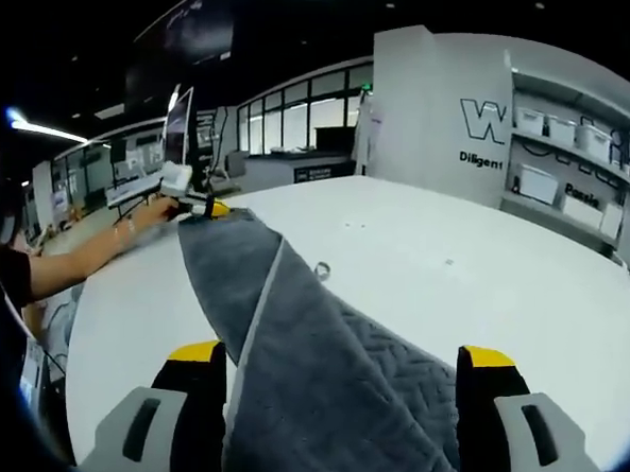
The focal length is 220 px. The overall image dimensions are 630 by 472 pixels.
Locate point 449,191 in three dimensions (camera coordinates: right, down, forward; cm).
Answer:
(153.9, -53.4, 222.3)

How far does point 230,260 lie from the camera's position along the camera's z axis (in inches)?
13.68

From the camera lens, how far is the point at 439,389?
135mm

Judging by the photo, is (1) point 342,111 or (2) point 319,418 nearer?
(2) point 319,418

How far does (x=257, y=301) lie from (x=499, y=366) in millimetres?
247

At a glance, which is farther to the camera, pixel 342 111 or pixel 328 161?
pixel 342 111

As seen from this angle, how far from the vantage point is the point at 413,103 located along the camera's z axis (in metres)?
2.138

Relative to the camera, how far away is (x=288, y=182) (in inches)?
95.21

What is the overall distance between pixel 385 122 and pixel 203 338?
113.39 inches

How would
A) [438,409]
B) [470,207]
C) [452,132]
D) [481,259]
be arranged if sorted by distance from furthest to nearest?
[452,132] > [470,207] > [481,259] > [438,409]

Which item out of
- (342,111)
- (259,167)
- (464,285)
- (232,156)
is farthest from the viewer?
(232,156)

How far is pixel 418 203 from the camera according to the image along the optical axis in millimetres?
677

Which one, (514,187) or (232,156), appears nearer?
(514,187)

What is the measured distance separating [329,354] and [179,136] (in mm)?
678

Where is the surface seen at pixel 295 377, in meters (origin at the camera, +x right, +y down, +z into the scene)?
(-0.018, 0.115, 0.157)

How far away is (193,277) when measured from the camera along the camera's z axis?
0.304 metres

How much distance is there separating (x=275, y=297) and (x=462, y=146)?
2.603 m

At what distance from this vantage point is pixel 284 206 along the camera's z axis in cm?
63.5

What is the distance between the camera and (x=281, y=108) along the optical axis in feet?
16.156

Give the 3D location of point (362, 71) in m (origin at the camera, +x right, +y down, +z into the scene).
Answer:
(0.735, -2.847, 3.041)

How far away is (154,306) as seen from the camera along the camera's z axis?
24.3 cm

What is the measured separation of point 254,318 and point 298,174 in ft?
7.453

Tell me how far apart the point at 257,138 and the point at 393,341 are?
6.787 m
